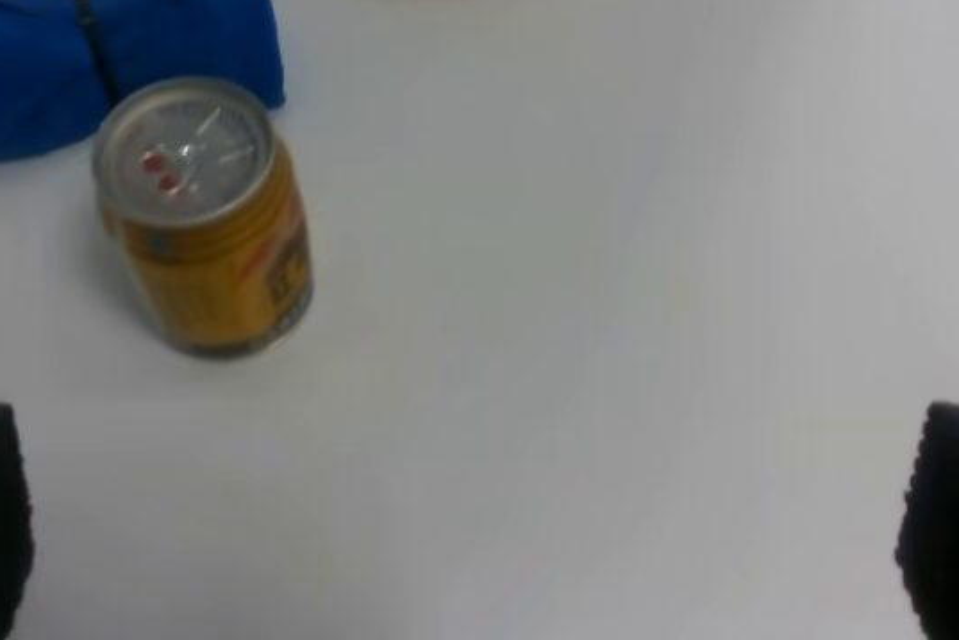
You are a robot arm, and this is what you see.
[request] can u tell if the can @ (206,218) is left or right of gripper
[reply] Going by the photo, left.
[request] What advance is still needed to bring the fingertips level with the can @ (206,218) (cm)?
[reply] The can @ (206,218) is 21.9 cm ahead.
